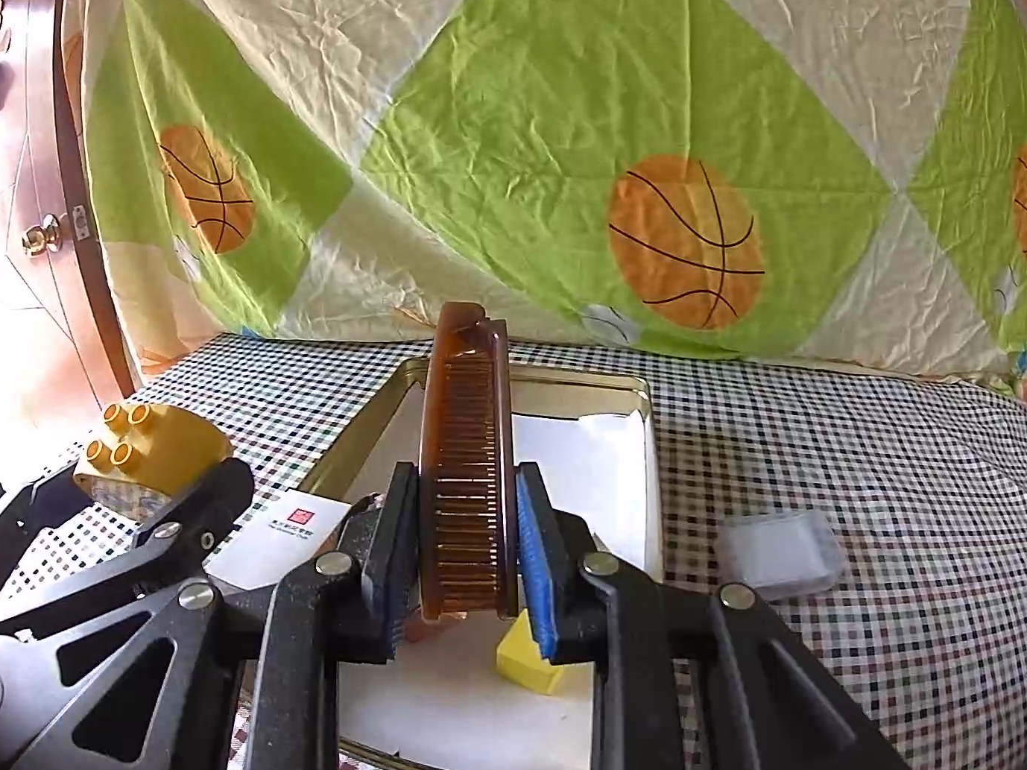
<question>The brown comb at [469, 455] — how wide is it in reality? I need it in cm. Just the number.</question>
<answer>2.4</answer>
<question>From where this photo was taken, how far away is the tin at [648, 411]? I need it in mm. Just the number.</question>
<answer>295</answer>
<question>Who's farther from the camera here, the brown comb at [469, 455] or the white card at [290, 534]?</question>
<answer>white card</answer>
